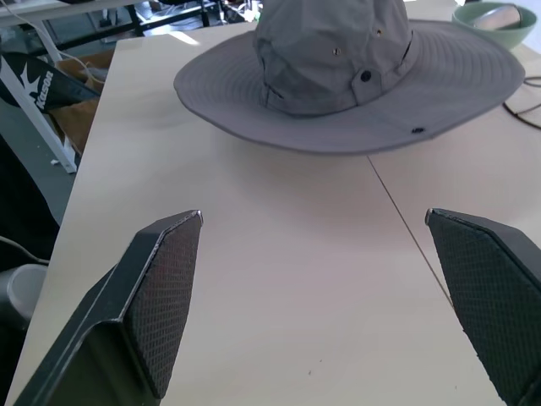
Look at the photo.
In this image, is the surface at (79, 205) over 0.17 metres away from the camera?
yes
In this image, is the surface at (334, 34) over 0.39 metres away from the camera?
no
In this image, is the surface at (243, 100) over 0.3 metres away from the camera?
yes
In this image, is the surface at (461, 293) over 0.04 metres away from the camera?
yes
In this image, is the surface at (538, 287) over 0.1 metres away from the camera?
no
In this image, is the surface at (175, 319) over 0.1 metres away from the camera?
no
